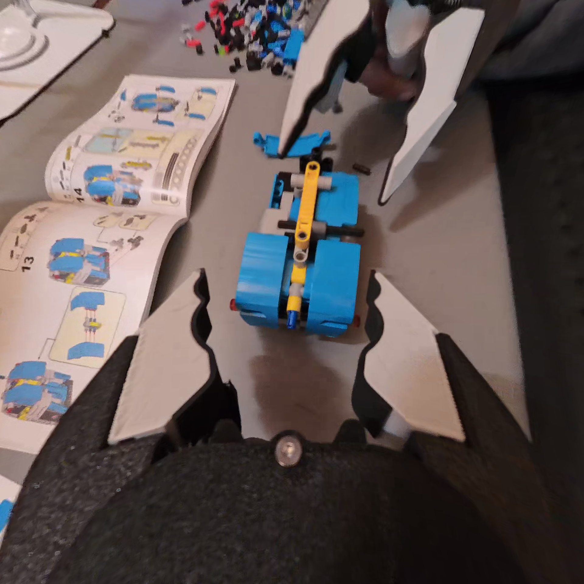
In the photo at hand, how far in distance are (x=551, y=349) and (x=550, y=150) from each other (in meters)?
0.172

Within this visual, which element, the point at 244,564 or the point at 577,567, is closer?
the point at 244,564

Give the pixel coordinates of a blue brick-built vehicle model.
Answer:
(300, 252)

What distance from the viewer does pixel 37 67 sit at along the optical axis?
0.290 metres

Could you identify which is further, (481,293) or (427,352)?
(481,293)

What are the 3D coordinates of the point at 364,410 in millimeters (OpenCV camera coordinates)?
(22, 36, 74)

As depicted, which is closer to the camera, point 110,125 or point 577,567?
point 577,567

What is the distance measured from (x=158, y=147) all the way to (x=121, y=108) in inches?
3.50

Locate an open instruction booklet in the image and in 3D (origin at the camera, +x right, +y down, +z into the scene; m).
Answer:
[110, 221], at (-0.143, -0.056, 0.194)

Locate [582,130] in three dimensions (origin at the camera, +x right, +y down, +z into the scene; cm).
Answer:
(25.1, -14.0, 21.2)

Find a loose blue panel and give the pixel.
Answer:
[300, 145]

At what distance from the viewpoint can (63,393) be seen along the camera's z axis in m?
0.160

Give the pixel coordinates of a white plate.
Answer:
[31, 47]

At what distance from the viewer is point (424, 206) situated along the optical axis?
212 mm

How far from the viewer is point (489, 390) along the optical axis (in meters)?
0.068

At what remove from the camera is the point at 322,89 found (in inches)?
6.30

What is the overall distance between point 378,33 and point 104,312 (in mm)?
274

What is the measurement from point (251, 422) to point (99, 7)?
573mm

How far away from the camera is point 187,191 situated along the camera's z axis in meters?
0.210

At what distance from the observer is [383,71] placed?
0.189 m

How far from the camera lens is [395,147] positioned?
238mm
